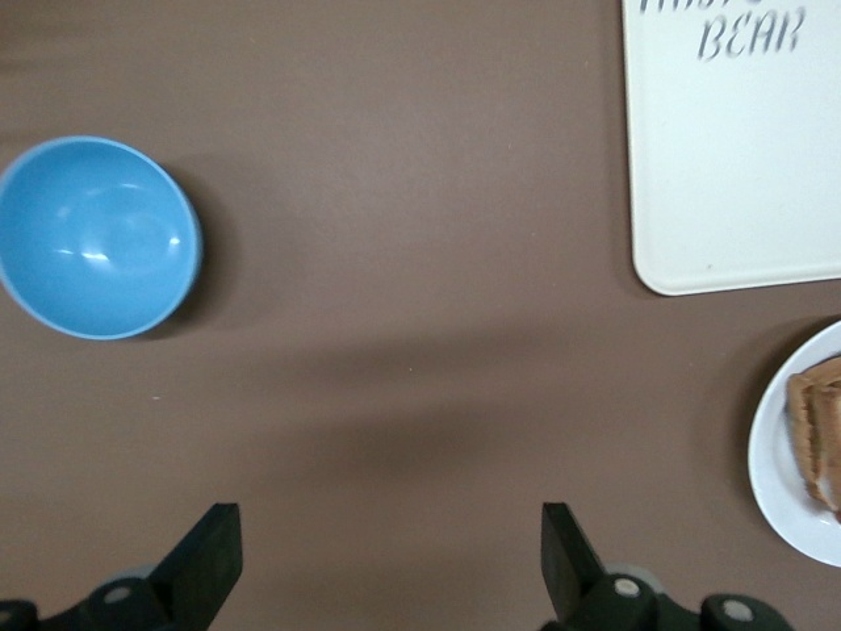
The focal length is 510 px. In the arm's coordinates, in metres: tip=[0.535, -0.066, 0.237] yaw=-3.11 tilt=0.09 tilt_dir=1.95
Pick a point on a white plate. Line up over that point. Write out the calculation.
White plate: pixel (793, 513)
Where the gripper would land: (401, 344)
Gap right in the image ≈ 0.334 m
Gap up in the image ≈ -0.158 m
Image right, in the arm's axes = (cos(yaw), sin(yaw)) = (cos(-3.11), sin(-3.11)) = (-1.000, -0.032)
Image up, in the arm's axes = (-sin(yaw), cos(yaw)) = (0.032, -1.000)
Move = gap right × image right + gap up × image up = 0.334 × (-1.000, -0.032) + (-0.158) × (0.032, -1.000) = (-0.339, 0.147) m
Target = tip + move = (0.535, -0.066) + (-0.339, 0.147) = (0.196, 0.081) m
Length of the move = √((-0.339)² + 0.147²) = 0.369 m
Lined up to begin with (within 0.02 m)? 0.369 ≥ 0.02, so no
